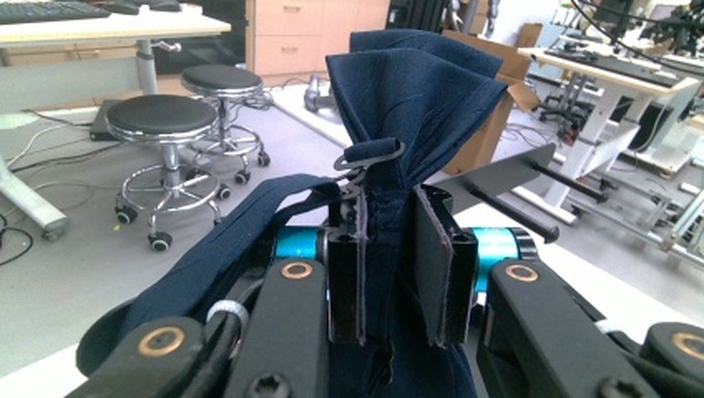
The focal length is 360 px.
So how far away from us is the spot at pixel (x=387, y=382) in this picture?
Roughly 0.09 meters.
Looking at this photo, is the spot at pixel (x=671, y=120) or the bar near (x=505, y=176) farther from where the picture was taken?
The spot at pixel (x=671, y=120).
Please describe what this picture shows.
A robotic gripper grasps a piece of dark navy fabric in a room with desks, wheeled stools, a cardboard box and cables on the floor.
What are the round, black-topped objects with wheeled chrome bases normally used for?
Sitting on
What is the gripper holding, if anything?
A dark navy fabric item
